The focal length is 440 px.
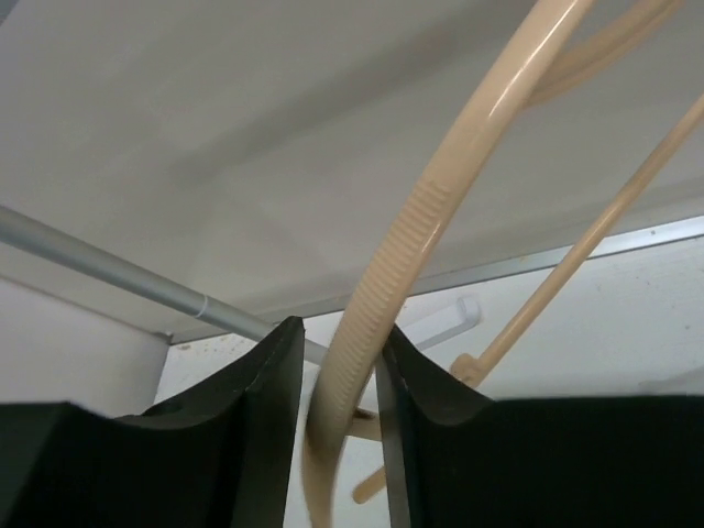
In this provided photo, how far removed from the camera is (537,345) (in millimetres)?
455

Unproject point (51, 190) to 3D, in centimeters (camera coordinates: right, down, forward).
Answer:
(-34.5, -8.7, 48.9)

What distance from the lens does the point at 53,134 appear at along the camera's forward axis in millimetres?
411

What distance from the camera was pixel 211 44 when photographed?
316mm

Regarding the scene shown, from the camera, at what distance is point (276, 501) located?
91 mm

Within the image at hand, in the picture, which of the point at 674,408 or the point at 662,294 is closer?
the point at 674,408

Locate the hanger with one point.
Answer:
(437,200)

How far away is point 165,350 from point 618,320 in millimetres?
801

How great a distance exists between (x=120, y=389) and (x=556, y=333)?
0.798 metres

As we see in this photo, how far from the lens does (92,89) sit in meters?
0.362

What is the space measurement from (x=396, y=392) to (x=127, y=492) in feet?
0.172

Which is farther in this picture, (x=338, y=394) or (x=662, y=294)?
(x=662, y=294)

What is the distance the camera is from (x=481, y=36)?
290 millimetres

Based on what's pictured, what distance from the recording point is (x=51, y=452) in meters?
0.031

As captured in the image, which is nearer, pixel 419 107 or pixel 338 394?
pixel 338 394

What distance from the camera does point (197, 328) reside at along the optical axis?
0.831 m

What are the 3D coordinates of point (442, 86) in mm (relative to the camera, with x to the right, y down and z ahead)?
(67, -136, 326)

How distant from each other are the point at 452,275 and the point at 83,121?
1.422ft
